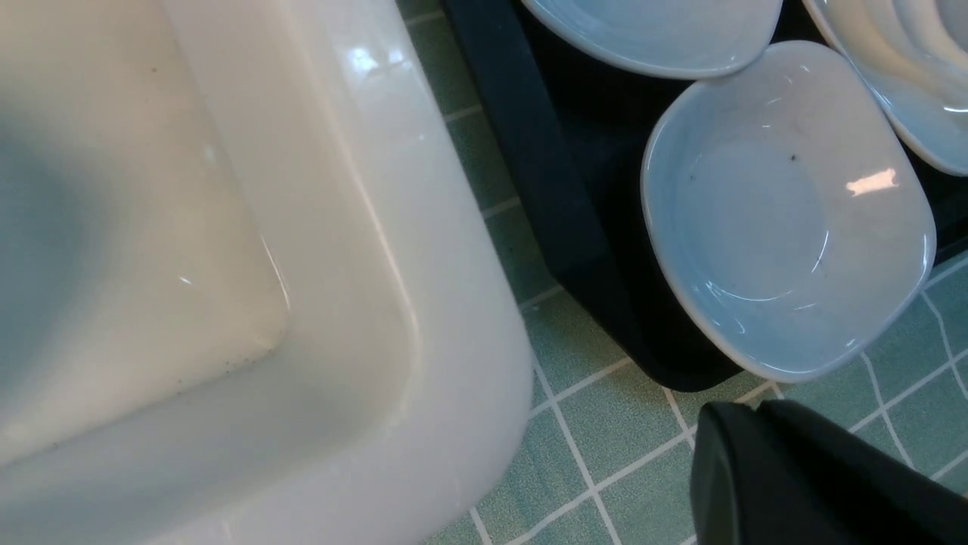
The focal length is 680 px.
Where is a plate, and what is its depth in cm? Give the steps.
Position in the image: (791, 222)
Edges: (715, 80), (856, 352)
Size in pixels = √((856 − 715)² + (352 − 80)²) = 306 px
Real size ≈ 12.2 cm
Depth = focal length × real size ÷ size in pixels = 680 × 12.2 ÷ 306 = 27.1 cm
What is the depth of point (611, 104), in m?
0.286
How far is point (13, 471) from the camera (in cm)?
21.3
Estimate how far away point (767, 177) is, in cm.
30.0
